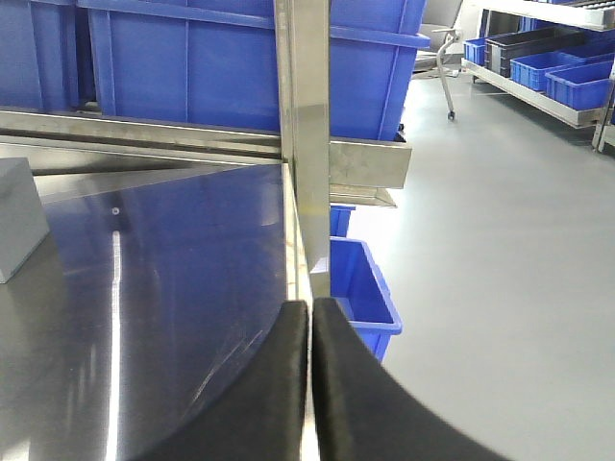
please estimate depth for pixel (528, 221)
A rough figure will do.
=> 2064 millimetres
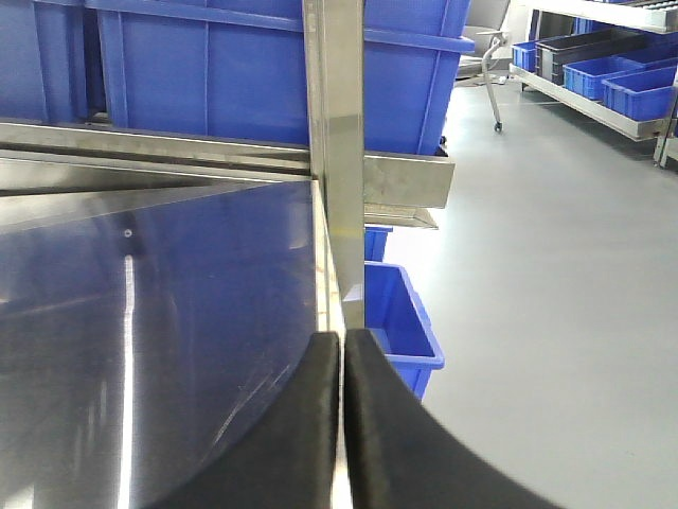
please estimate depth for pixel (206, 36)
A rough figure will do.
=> 644 millimetres
